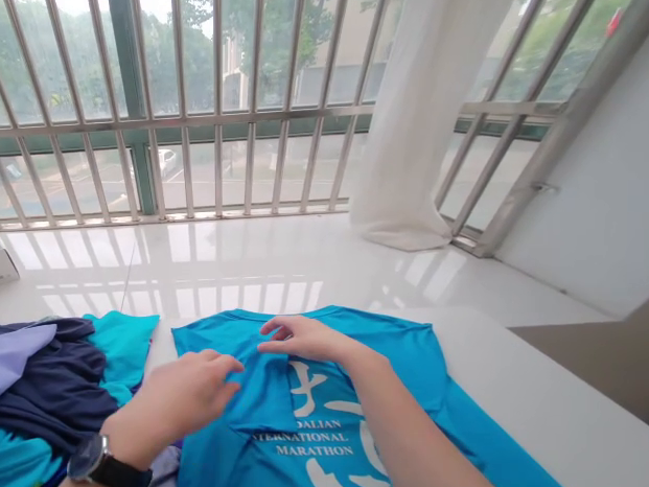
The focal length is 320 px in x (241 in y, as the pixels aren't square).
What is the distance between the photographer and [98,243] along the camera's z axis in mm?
1031

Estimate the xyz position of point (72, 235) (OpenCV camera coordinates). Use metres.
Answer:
(-0.896, -0.045, 0.974)

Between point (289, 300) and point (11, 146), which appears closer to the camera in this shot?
point (11, 146)

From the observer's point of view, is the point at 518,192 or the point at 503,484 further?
the point at 518,192

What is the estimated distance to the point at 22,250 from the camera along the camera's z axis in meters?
0.922

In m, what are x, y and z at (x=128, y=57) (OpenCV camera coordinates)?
(-0.488, -0.667, 0.761)

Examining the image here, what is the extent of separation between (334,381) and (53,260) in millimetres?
1205

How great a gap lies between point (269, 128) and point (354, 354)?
892 millimetres

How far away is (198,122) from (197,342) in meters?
0.801

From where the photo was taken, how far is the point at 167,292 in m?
1.328

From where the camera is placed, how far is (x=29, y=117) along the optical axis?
68.8 cm

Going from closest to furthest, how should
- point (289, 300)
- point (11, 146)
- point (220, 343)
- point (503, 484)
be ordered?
point (503, 484) < point (220, 343) < point (11, 146) < point (289, 300)

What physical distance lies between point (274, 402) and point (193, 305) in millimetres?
1129

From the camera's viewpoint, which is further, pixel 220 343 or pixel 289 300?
pixel 289 300

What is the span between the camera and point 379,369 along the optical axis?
38.4cm

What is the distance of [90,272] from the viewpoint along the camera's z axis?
113.9 centimetres

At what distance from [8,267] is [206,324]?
603 millimetres

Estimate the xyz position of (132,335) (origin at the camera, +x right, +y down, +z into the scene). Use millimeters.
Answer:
(-280, 192, 434)

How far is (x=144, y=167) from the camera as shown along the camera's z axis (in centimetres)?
96.1

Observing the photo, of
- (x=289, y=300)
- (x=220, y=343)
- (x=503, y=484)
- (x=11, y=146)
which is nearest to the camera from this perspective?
(x=503, y=484)

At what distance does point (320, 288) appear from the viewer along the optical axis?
1521 millimetres

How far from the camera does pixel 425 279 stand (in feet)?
4.236

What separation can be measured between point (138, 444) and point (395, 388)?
0.255 metres
